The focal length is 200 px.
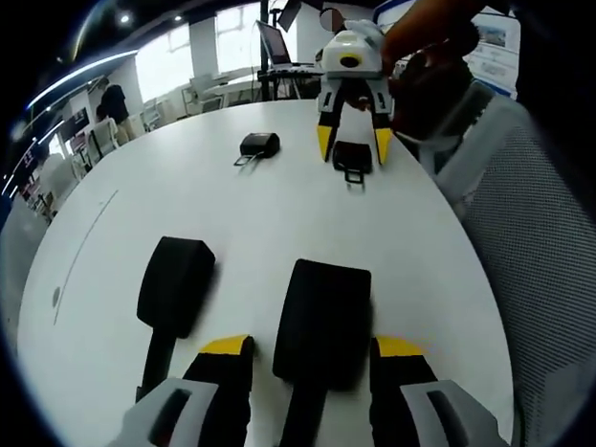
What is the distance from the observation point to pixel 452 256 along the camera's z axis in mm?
147

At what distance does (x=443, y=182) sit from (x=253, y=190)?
0.258 m

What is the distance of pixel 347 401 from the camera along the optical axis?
0.271ft

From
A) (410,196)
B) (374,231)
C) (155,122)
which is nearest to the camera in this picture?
(374,231)

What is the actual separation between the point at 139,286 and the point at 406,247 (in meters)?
0.251

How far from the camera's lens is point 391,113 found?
0.716ft

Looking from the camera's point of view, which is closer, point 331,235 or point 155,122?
point 331,235

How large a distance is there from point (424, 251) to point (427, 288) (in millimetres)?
38

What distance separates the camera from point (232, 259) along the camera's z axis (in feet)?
0.524

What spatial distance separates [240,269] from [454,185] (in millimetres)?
286

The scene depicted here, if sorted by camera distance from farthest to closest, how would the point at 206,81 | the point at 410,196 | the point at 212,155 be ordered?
1. the point at 206,81
2. the point at 212,155
3. the point at 410,196

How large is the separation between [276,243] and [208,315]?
0.267 ft

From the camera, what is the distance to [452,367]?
0.271 ft

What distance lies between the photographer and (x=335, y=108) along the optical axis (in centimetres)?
24.0

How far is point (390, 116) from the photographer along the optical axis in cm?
21.9

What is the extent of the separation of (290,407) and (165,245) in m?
0.145

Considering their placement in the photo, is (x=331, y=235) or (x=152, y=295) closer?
(x=152, y=295)

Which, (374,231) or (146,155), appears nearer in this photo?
(374,231)

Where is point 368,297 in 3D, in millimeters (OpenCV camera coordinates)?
(40, 41, 103)

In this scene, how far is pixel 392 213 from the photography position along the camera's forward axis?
0.613 feet

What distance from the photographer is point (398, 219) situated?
0.594 ft

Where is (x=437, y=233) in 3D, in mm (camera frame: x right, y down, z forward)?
(139, 7, 167)

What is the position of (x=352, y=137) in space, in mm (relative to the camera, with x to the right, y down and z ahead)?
(92, -151, 319)
